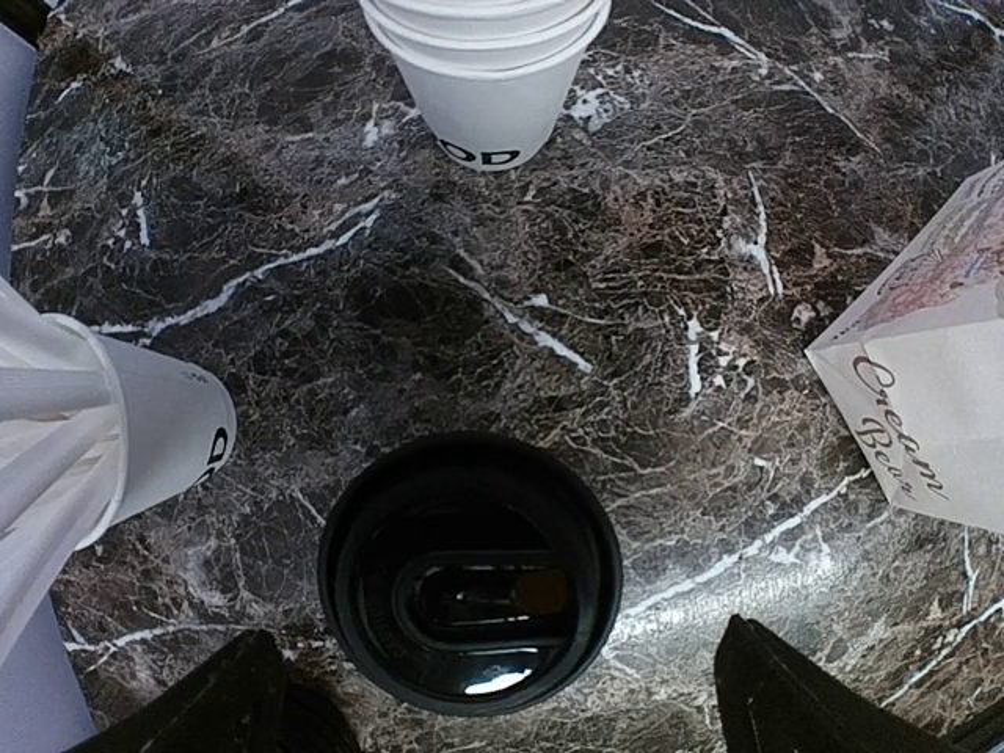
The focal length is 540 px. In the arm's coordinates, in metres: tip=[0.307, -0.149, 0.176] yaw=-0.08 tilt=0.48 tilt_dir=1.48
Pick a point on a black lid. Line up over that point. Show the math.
Black lid: at (472, 556)
Going straight down, the gripper lands at: (499, 597)
Gap right in the image ≈ -0.006 m
Gap up in the image ≈ 0.012 m
Image right, in the arm's axes = (cos(yaw), sin(yaw)) = (cos(-0.08), sin(-0.08)) = (0.997, -0.080)
Image up, in the arm's axes = (-sin(yaw), cos(yaw)) = (0.080, 0.997)
Move = gap right * image right + gap up * image up = -0.006 * (0.997, -0.080) + 0.012 * (0.080, 0.997) = (-0.005, 0.012) m
Target = tip + move = (0.307, -0.149) + (-0.005, 0.012) = (0.302, -0.137) m
Distance to move = sqrt((-0.005)^2 + 0.012^2) = 0.013 m
Lined up before moving (within 0.02 m)? 0.013 < 0.02, so yes
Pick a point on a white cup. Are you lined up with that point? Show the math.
White cup: at (493, 118)
Going straight down, the gripper lands at: (499, 597)
Gap right in the image ≈ 0.002 m
Gap up in the image ≈ 0.160 m
Image right, in the arm's axes = (cos(yaw), sin(yaw)) = (cos(-0.08), sin(-0.08)) = (0.997, -0.080)
Image up, in the arm's axes = (-sin(yaw), cos(yaw)) = (0.080, 0.997)
Move = gap right * image right + gap up * image up = 0.002 * (0.997, -0.080) + 0.160 * (0.080, 0.997) = (0.015, 0.159) m
Target = tip + move = (0.307, -0.149) + (0.015, 0.159) = (0.322, 0.010) m
Distance to move = sqrt(0.015^2 + 0.159^2) = 0.160 m
Lined up (within 0.02 m)? 0.160 >= 0.02, so no
